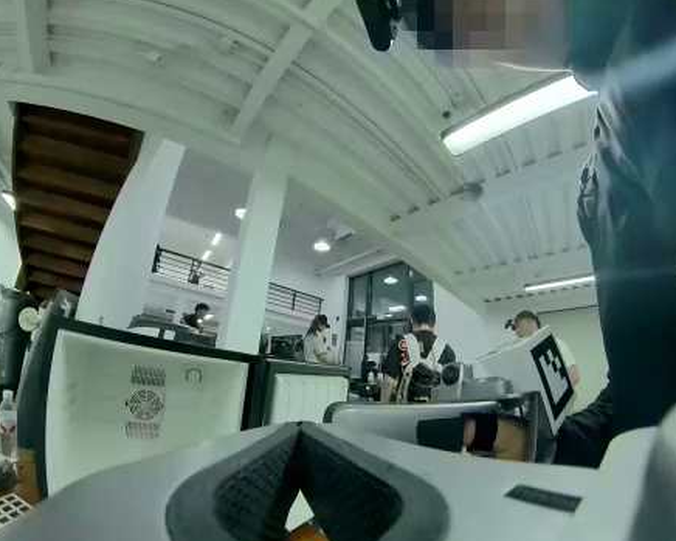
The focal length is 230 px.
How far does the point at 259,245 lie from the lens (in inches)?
58.77

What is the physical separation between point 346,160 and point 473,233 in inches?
70.91

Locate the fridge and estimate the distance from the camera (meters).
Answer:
(143, 402), 0.397 meters

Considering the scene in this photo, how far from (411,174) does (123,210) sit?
89.81 inches

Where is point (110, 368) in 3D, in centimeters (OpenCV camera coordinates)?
(-54.5, 21.9, 37.0)

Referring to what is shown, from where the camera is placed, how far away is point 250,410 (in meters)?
0.422

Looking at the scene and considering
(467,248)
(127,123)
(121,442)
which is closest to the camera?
(121,442)

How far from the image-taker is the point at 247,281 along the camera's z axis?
4.478 ft

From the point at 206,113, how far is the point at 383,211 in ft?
6.322

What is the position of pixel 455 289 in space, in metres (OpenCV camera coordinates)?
(1.885, 0.253, 3.688)

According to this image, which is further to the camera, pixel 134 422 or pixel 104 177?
pixel 104 177

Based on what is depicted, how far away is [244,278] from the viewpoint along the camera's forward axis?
1.358 meters

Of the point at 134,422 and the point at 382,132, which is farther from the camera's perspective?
the point at 382,132

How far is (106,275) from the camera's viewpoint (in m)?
0.989

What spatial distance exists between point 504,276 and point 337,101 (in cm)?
336.6

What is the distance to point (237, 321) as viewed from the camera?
4.131 ft

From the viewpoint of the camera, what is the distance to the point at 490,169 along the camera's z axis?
1.928 m

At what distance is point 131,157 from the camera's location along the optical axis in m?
1.488
